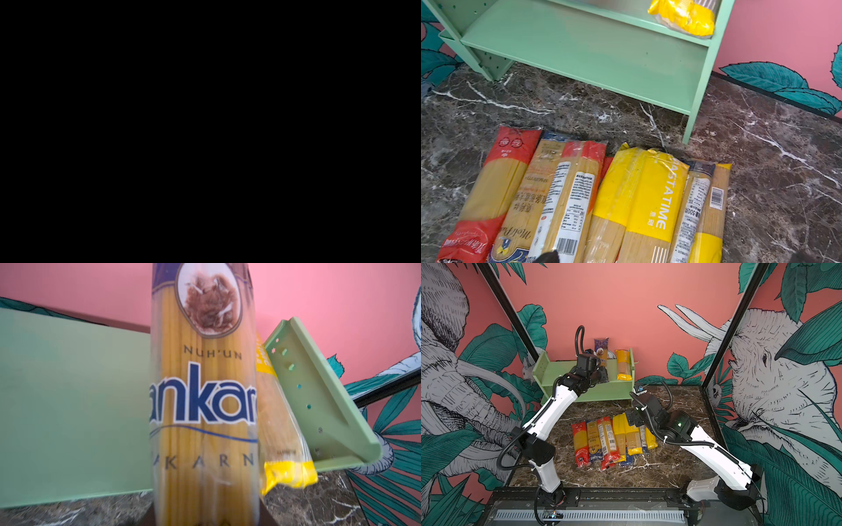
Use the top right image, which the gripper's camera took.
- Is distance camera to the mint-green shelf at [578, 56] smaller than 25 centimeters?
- no
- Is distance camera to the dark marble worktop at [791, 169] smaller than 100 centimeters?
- yes
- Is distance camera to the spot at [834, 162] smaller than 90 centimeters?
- yes
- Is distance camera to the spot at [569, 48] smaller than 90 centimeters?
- yes
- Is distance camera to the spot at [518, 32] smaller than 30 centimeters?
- no
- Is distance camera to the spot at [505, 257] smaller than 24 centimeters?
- no
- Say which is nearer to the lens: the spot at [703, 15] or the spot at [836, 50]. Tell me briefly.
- The spot at [703, 15], it seems.
